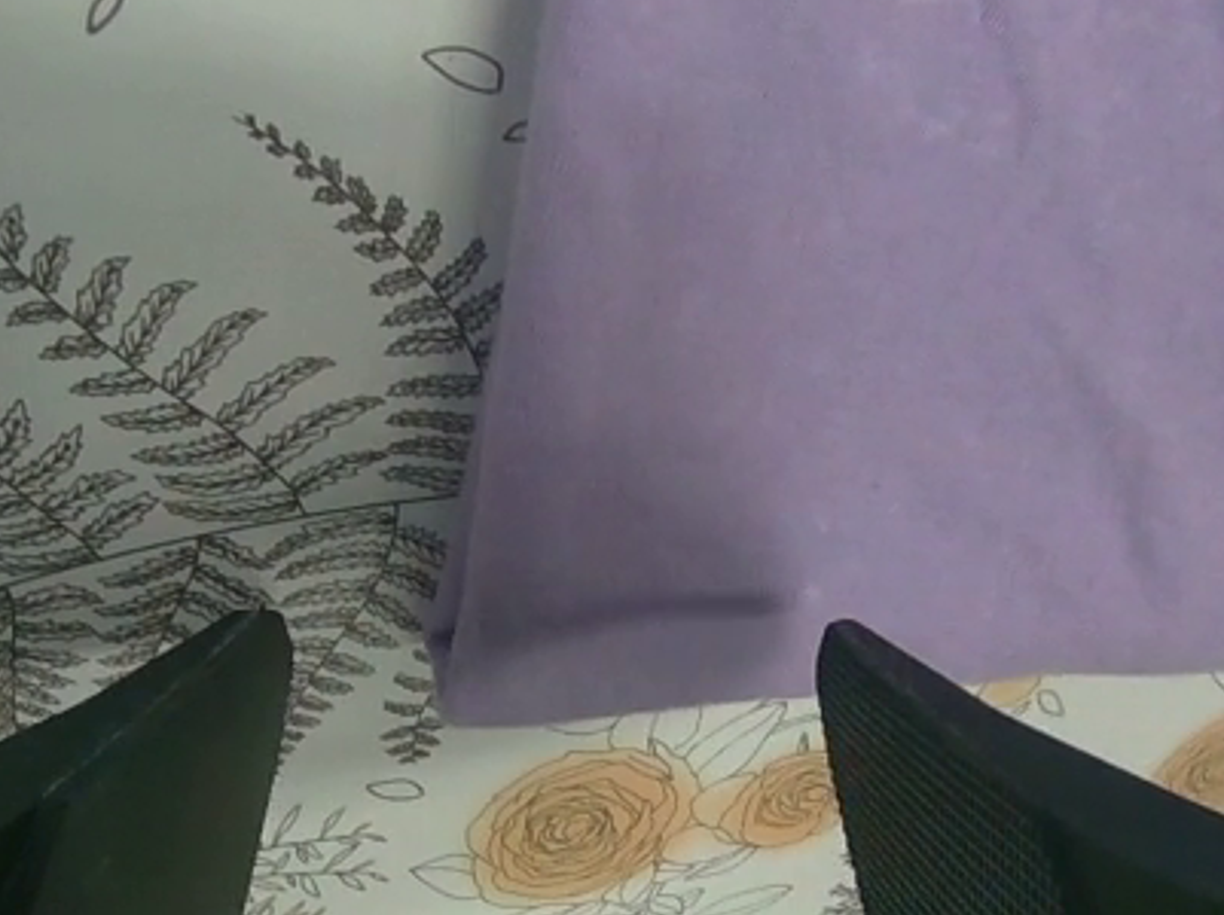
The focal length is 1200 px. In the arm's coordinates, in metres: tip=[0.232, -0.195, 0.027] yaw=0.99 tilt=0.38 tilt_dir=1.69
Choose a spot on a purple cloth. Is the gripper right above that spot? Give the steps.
Purple cloth: pixel (1036, 257)
Going straight down, the gripper lands at: (530, 617)
Gap right in the image ≈ 0.064 m
Gap up in the image ≈ 0.042 m
Image right, in the arm's axes = (cos(yaw), sin(yaw)) = (cos(0.99), sin(0.99)) = (0.549, 0.836)
Image up, in the arm's axes = (-sin(yaw), cos(yaw)) = (-0.836, 0.549)
Move = gap right × image right + gap up × image up = 0.064 × (0.549, 0.836) + 0.042 × (-0.836, 0.549) = (0.000, 0.077) m
Target = tip + move = (0.232, -0.195) + (0.000, 0.077) = (0.232, -0.118) m
Distance to move = √(0.000² + 0.077²) = 0.077 m
Lined up (within 0.02 m)? 0.077 ≥ 0.02, so no
